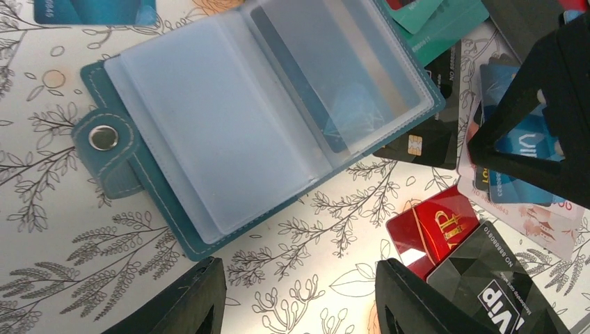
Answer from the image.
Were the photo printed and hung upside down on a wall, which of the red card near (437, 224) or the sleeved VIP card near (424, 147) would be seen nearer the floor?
the sleeved VIP card
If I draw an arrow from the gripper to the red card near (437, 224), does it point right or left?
right
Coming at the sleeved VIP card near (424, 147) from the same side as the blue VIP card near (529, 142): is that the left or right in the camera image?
right
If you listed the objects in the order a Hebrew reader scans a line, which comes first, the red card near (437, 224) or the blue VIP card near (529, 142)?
the blue VIP card
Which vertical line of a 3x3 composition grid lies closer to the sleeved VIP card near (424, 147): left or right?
right
